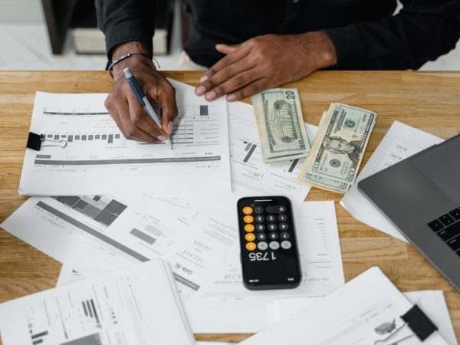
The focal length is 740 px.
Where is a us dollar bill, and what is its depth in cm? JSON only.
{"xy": [338, 148], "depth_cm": 102.5}
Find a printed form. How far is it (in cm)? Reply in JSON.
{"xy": [128, 234], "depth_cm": 94.2}
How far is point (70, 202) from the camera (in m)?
0.970
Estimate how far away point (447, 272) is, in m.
0.915
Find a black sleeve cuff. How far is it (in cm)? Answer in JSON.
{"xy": [129, 35], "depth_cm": 114.3}
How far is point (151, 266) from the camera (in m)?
0.912
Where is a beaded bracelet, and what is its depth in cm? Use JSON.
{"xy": [122, 59], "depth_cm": 111.8}
